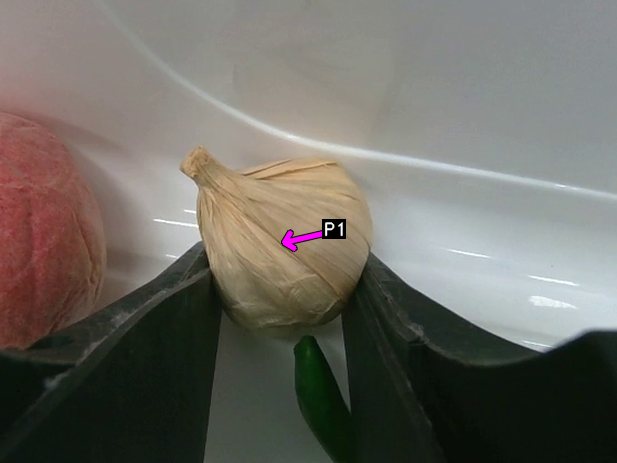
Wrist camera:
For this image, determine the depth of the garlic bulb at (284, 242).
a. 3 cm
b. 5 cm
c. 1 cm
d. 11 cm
d
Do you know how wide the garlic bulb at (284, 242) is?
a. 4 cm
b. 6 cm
a
